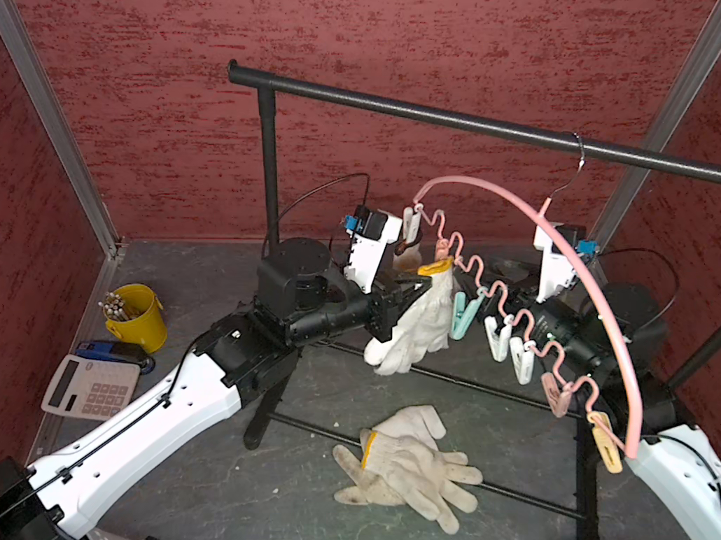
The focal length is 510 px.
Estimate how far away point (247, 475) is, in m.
0.878
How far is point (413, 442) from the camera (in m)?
0.887
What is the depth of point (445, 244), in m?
0.666
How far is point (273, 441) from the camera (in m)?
0.922
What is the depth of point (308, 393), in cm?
98.2
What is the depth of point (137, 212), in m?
1.202
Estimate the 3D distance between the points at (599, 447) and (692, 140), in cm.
74.8
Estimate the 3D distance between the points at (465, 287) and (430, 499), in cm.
38.1
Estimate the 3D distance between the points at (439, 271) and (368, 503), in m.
0.438
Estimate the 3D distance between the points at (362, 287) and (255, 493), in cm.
48.3
